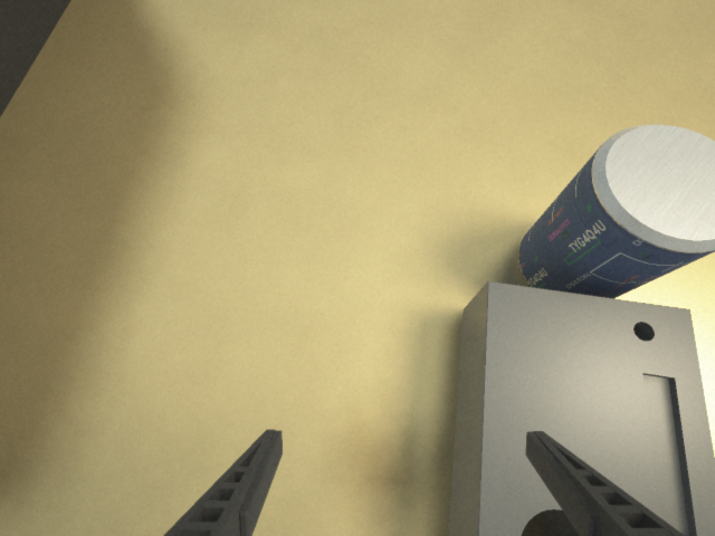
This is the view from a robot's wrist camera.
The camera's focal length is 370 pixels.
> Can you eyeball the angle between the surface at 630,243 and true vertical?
About 0°
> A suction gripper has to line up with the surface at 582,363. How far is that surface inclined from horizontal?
About 0°
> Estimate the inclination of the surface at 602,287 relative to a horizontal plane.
About 90°
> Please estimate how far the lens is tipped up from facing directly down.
About 21°
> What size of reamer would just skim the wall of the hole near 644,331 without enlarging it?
About 1.1 cm
